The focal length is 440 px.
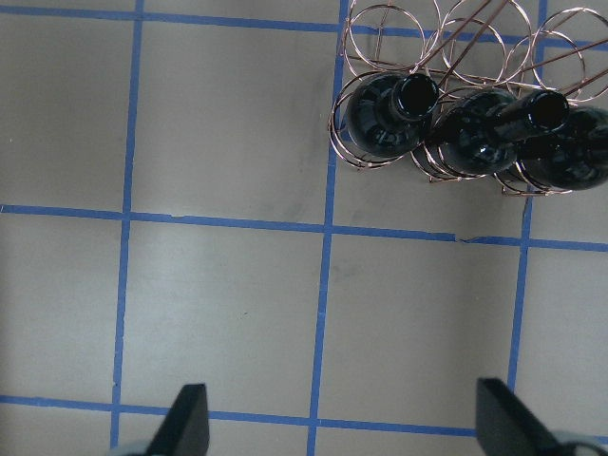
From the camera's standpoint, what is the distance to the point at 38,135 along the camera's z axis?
53.0cm

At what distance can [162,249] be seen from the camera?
1.756 feet

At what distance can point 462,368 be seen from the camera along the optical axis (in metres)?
0.539

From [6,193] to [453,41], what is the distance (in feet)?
1.870

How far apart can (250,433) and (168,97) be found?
42.4cm

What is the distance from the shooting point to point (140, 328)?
0.540m

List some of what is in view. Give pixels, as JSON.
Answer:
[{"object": "bottles", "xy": [389, 119]}]

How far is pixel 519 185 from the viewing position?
1.720 ft

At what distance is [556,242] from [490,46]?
0.249m

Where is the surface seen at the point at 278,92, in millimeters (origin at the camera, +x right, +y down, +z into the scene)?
(-37, -158, 525)

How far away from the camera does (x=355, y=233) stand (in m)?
0.532

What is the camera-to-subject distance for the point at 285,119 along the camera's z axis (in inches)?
20.73

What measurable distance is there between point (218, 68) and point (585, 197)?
46.8cm

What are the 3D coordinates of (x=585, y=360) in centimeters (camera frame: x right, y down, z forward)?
(33.9, 16.7, 53.7)

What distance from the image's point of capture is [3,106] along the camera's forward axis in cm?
52.9
